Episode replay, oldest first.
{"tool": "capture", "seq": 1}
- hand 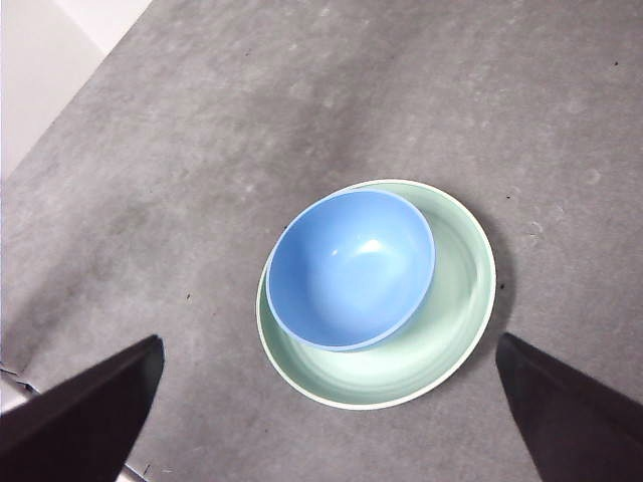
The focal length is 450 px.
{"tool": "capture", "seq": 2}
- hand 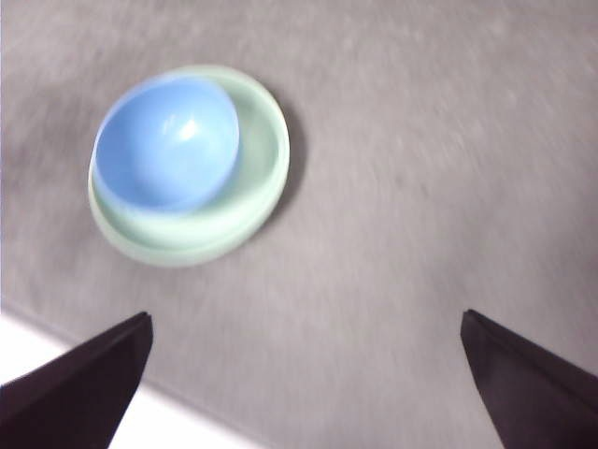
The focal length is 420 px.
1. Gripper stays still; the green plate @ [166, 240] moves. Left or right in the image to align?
right
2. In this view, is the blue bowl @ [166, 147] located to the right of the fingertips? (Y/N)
N
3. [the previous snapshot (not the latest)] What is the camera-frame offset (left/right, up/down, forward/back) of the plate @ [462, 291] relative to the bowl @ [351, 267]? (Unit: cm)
right: 8.6, then down: 1.6, then back: 4.8
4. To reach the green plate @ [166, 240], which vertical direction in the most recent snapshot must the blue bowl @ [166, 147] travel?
down
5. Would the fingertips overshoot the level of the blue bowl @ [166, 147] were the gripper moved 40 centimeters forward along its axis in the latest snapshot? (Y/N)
Y
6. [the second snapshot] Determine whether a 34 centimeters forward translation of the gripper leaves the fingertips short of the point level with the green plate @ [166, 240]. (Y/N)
N
